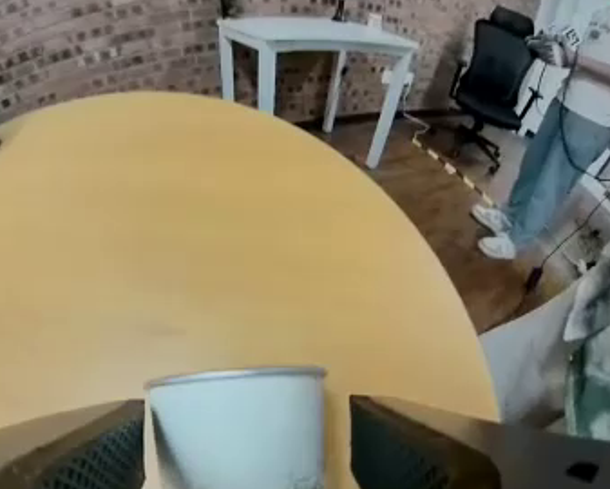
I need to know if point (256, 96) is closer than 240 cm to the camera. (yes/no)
yes

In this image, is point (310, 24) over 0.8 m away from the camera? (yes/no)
yes

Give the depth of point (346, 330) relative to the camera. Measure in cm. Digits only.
15.8

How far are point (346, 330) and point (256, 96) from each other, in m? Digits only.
1.712

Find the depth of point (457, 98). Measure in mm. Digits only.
1886

